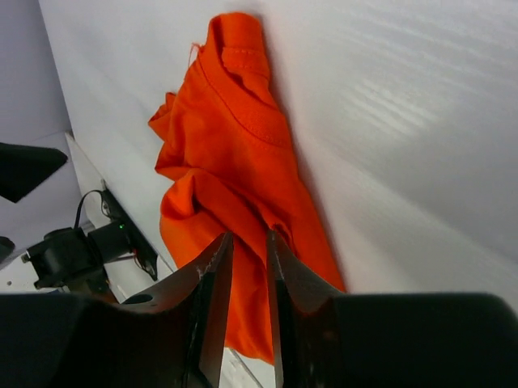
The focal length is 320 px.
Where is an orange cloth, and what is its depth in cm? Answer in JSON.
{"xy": [227, 155], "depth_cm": 21.5}
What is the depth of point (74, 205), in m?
0.829
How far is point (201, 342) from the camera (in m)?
0.082
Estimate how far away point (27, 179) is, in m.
0.262
